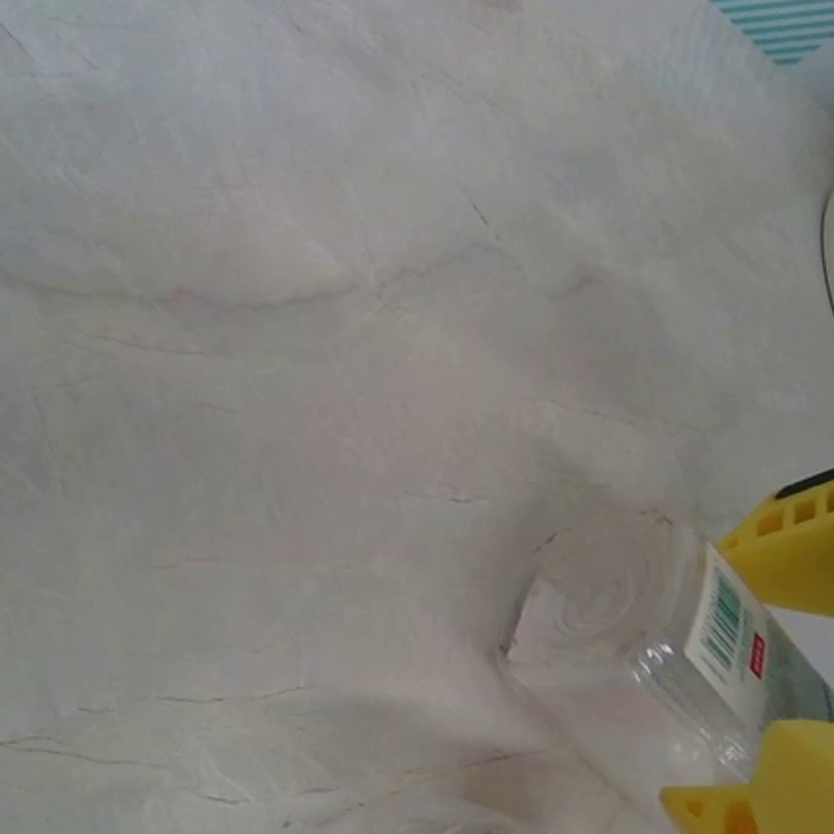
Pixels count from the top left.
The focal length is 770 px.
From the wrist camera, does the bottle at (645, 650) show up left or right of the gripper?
right
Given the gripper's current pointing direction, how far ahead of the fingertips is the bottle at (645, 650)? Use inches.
3.4
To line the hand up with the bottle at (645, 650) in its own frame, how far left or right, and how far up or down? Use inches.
right: 2.8, then down: 2.1
